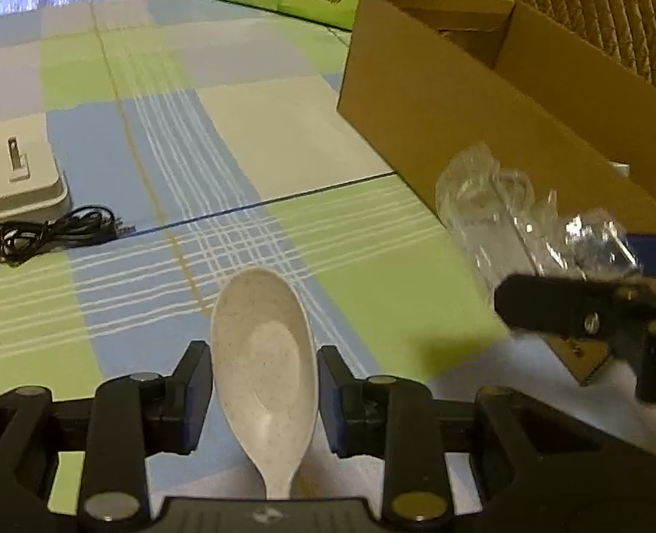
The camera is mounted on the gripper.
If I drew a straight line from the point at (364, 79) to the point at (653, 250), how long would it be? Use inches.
Just about 12 inches.

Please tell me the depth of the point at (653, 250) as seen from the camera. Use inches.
8 inches.

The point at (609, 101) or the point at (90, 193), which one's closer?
I'd say the point at (90, 193).

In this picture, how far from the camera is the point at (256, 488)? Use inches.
Looks like 9 inches.

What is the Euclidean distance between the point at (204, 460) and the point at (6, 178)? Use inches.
Estimated: 9 inches.

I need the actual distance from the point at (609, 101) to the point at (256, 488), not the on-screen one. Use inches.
They're about 18 inches apart.

